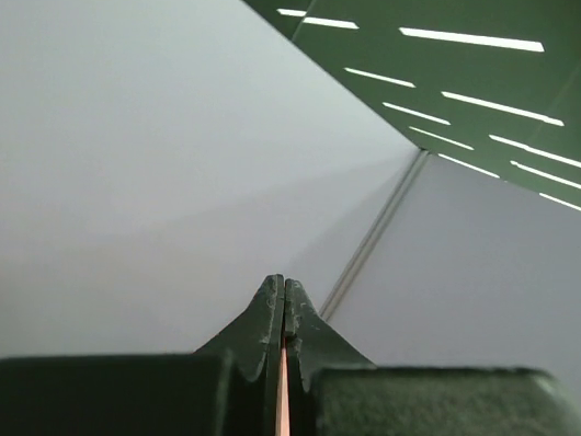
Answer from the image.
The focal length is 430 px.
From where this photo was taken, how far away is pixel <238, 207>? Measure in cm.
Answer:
92.6
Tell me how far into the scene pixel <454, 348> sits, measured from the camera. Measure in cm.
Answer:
97.5
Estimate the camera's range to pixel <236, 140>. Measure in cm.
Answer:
85.4
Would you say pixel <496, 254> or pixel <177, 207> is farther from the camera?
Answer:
pixel <496, 254>
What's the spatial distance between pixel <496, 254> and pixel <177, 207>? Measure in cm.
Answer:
72.5
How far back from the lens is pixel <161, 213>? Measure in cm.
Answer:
83.5
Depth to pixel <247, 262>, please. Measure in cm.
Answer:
100.5
